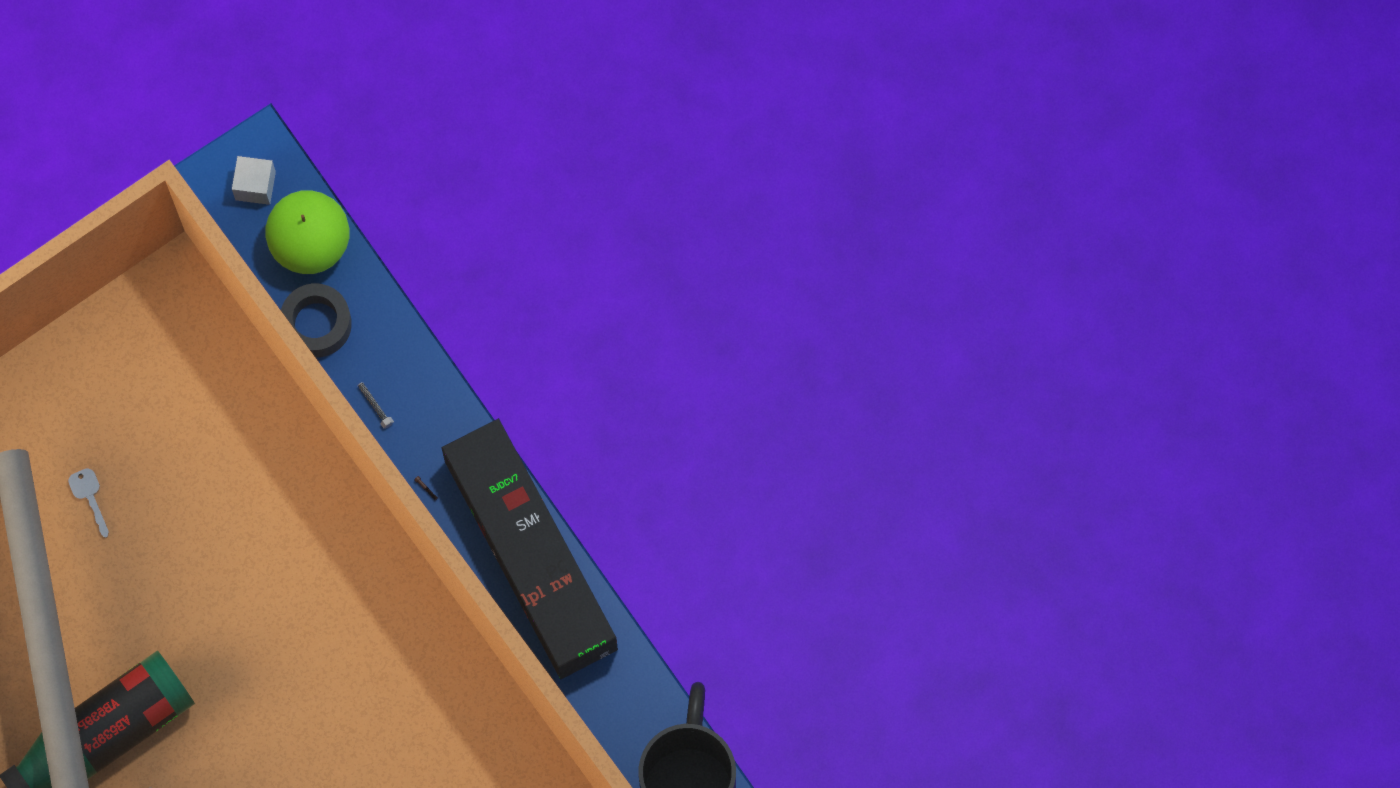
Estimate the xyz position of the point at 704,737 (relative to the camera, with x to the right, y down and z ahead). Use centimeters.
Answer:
(0.3, 23.8, 310.3)

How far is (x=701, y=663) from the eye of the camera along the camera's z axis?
4026 millimetres

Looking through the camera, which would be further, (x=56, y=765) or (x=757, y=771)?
(x=757, y=771)

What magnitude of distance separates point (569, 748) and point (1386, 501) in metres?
1.186

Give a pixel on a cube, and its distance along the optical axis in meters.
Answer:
(253, 180), 3.250 meters

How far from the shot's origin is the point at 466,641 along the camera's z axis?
317.9cm

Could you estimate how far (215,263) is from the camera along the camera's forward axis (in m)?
3.208

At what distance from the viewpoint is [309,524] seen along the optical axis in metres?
3.203

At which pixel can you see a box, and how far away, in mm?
[529,548], 3156 mm

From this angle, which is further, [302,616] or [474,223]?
[474,223]

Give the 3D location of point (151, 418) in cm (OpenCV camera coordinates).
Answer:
(-39.5, 1.8, 322.5)

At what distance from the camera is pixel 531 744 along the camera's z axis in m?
3.158

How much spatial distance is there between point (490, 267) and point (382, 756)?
1041mm

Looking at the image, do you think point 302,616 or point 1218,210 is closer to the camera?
point 302,616

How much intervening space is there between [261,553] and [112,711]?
16.4cm

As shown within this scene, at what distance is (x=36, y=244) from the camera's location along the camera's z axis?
4.138 meters

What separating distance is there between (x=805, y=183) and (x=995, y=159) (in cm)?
17.8

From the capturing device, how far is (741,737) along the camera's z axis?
4007 millimetres

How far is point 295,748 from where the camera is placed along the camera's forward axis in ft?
10.364
